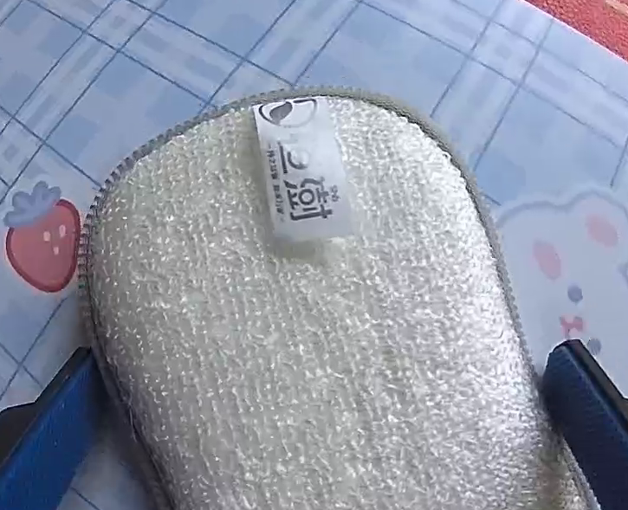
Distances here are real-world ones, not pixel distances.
- how far between the spot at pixel (170, 216) and the spot at pixel (407, 190)
A rough figure will do.
- Close to 49 mm.
- What distance is the spot at pixel (247, 486) from the camera at? A rough figure will do.
- 96 mm or so.
- Camera distance of the spot at pixel (137, 258)? A rough figure will do.
- It's roughly 105 mm from the lens.
- So how far away from us is the spot at pixel (170, 216) in this picture? A rough figure will do.
- Estimated at 106 mm.
- Depth-wise, the spot at pixel (579, 474) or the spot at pixel (579, 36): which comes first?
- the spot at pixel (579, 474)
- In three-dimensional space, how far apart are the spot at pixel (579, 474) and the spot at pixel (264, 265)? A rough figure will do.
- 83 mm
